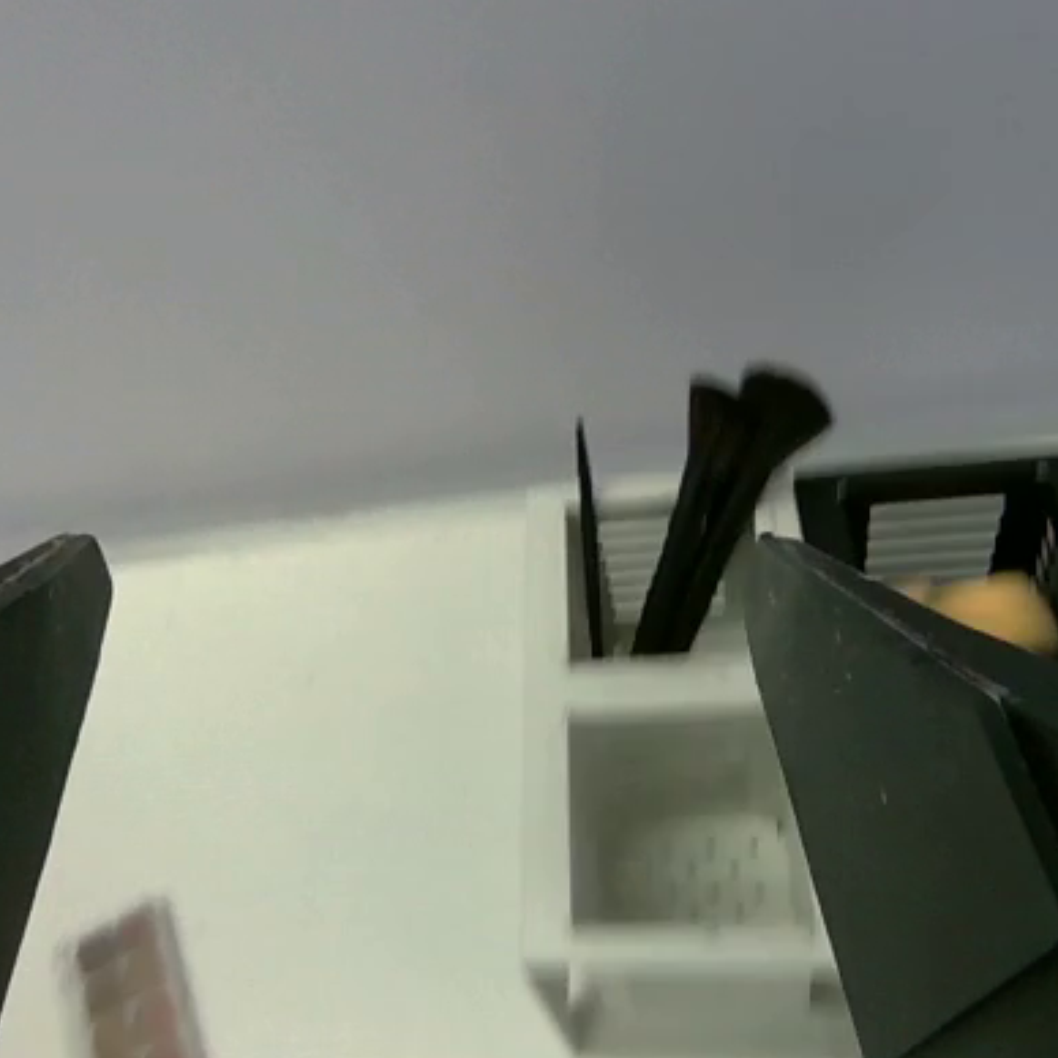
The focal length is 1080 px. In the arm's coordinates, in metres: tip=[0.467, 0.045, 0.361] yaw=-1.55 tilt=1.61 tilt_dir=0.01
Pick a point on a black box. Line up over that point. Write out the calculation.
Black box: at (920, 511)
Spot straight below the gripper: below the picture
Gap right in the picture ≈ 0.137 m
Gap up in the picture ≈ 0.171 m
Picture right, in the arm's axes = (cos(yaw), sin(yaw)) = (cos(-1.55), sin(-1.55)) = (0.021, -1.000)
Picture up, in the arm's axes = (-sin(yaw), cos(yaw)) = (1.000, 0.021)
Move = gap right × picture right + gap up × picture up = 0.137 × (0.021, -1.000) + 0.171 × (1.000, 0.021) = (0.174, -0.133) m
New position = tip + move = (0.467, 0.045) + (0.174, -0.133) = (0.641, -0.088) m
Length of the move = √(0.174² + (-0.133)²) = 0.219 m
Lined up already (within 0.02 m)? 0.219 ≥ 0.02, so no
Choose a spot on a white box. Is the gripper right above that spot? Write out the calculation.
White box: at (685, 852)
Spot straight below the gripper: below the picture
Gap right in the picture ≈ 0.027 m
Gap up in the picture ≈ 0.083 m
Picture right, in the arm's axes = (cos(yaw), sin(yaw)) = (cos(-1.55), sin(-1.55)) = (0.021, -1.000)
Picture up, in the arm's axes = (-sin(yaw), cos(yaw)) = (1.000, 0.021)
Move = gap right × picture right + gap up × picture up = 0.027 × (0.021, -1.000) + 0.083 × (1.000, 0.021) = (0.084, -0.025) m
New position = tip + move = (0.467, 0.045) + (0.084, -0.025) = (0.551, 0.020) m
Length of the move = √(0.084² + (-0.025)²) = 0.088 m
Lined up (within 0.02 m)? 0.088 ≥ 0.02, so no
